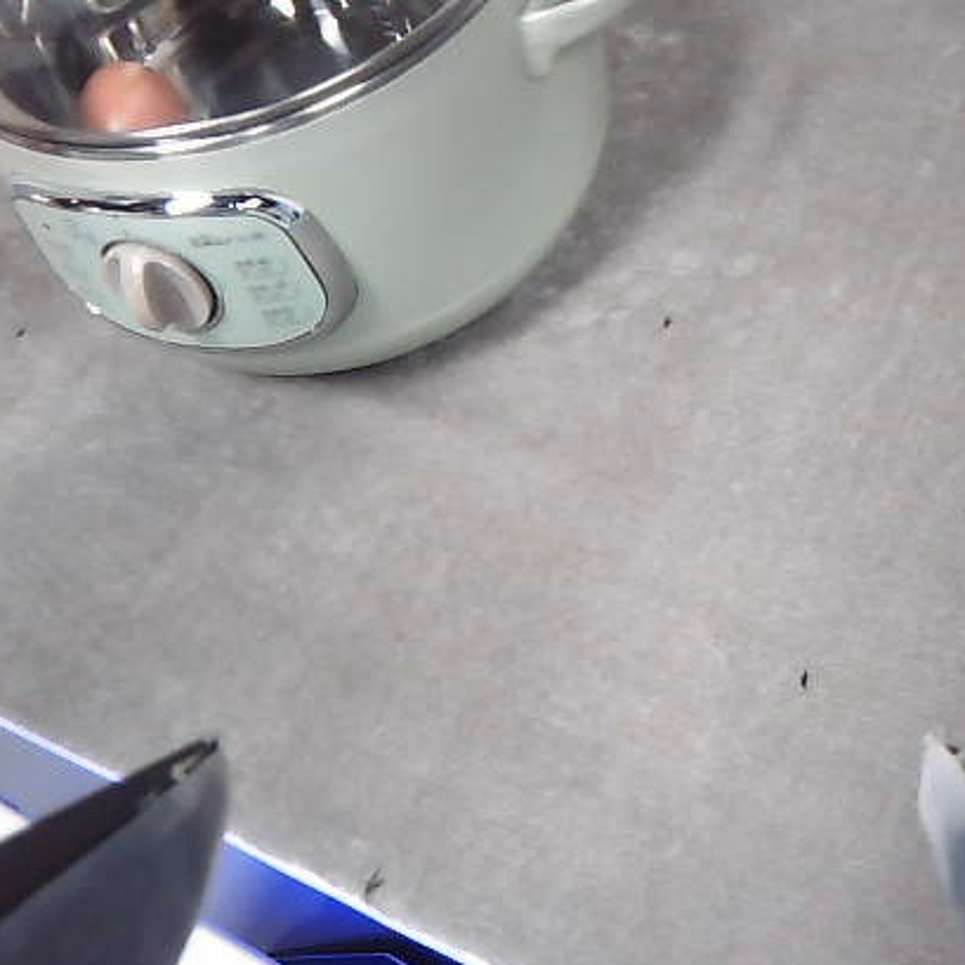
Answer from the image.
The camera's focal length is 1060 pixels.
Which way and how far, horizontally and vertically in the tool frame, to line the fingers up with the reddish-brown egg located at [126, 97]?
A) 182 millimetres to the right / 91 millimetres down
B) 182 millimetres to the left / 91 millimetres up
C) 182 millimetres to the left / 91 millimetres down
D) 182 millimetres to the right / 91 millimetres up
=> B
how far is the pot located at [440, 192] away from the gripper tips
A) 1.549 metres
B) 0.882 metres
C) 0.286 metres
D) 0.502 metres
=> C
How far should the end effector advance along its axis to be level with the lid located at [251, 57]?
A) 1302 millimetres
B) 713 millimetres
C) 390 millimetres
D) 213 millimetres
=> C
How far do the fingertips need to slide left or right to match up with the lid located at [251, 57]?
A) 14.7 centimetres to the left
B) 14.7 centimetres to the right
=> A
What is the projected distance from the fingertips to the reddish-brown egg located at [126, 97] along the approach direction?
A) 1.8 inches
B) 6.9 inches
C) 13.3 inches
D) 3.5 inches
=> C
